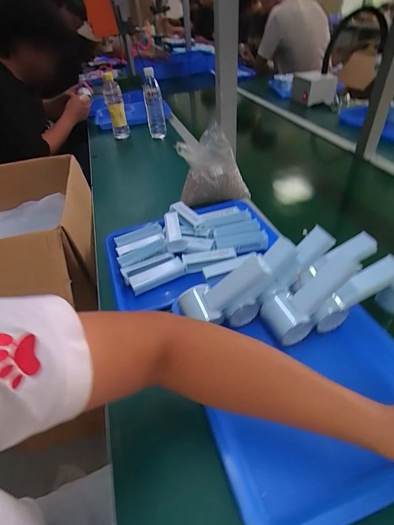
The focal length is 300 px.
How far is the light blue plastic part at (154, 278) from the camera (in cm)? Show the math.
Endpoints: (131, 287), (184, 264)
True size ~ 10.7 cm
Size in the image = sqrt((184 - 131)**2 + (287 - 264)**2) = 58 px
Depth = focal length * true size / size in the image = 300 * 10.7 / 58 = 55.3 cm
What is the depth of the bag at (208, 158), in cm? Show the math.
Endpoints: (213, 121), (244, 199)
True size ~ 20.8 cm
Size in the image = sqrt((244 - 213)**2 + (199 - 121)**2) = 84 px
Depth = focal length * true size / size in the image = 300 * 20.8 / 84 = 74.3 cm
